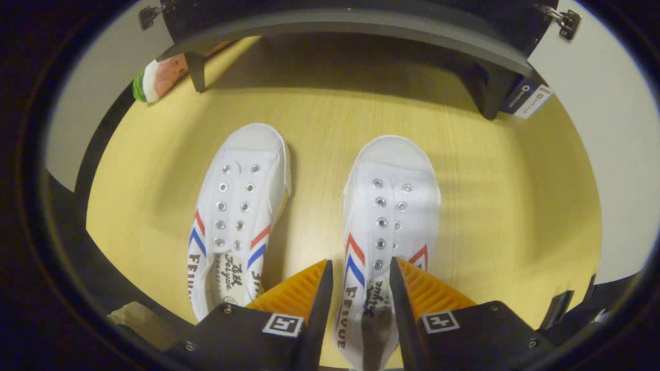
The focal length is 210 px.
> Tell me if the surface at x=280, y=324 is beyond 40 millimeters from the camera. Write 1 for yes and 0 for no.
1
> Which of the surface at x=280, y=128 and the surface at x=458, y=272 is at the greater distance from the camera? Answer in a sentence.
The surface at x=280, y=128 sits farther back.
> What's nearer the camera in this picture, the surface at x=467, y=90 or the surface at x=243, y=61? Answer in a sentence.
That would be the surface at x=467, y=90.
